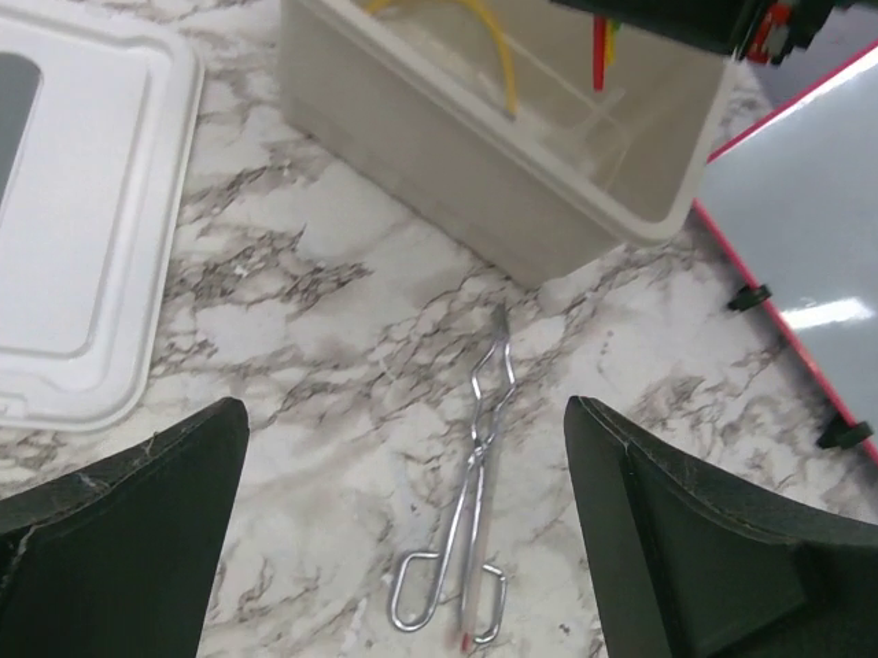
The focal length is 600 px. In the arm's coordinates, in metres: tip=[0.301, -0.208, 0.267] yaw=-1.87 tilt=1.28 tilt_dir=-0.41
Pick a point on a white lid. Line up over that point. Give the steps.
White lid: at (26, 99)
Spot straight below the gripper: (277, 512)
Error right in the picture ~ -0.181 m
Error up in the picture ~ 0.240 m
Picture right, in the arm's axes = (cos(yaw), sin(yaw)) = (cos(-1.87), sin(-1.87)) = (-0.295, -0.956)
Picture up, in the arm's axes = (-sin(yaw), cos(yaw)) = (0.956, -0.295)
Move = error right * picture right + error up * picture up = -0.181 * (-0.295, -0.956) + 0.240 * (0.956, -0.295) = (0.283, 0.102) m
New position = tip + move = (0.301, -0.208) + (0.283, 0.102) = (0.584, -0.106) m
Distance to move = sqrt(0.283**2 + 0.102**2) = 0.301 m
Lined up before the move (within 0.02 m)? 0.301 >= 0.02, so no
